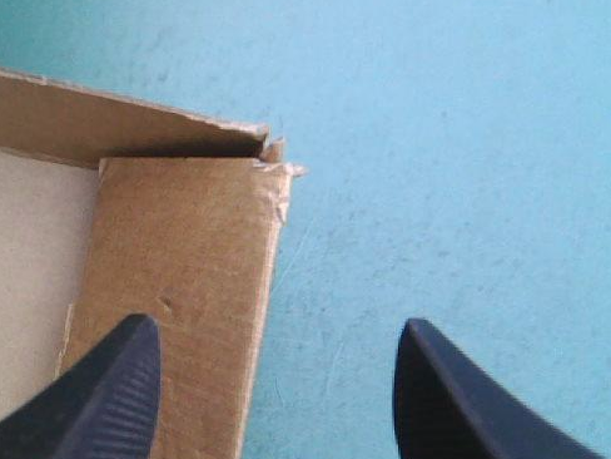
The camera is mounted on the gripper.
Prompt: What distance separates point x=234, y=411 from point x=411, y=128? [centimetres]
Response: 18

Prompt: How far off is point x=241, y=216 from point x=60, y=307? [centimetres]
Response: 12

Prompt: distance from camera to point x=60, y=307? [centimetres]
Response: 27

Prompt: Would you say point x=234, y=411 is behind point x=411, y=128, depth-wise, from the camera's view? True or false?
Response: false

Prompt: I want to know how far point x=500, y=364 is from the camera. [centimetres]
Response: 32

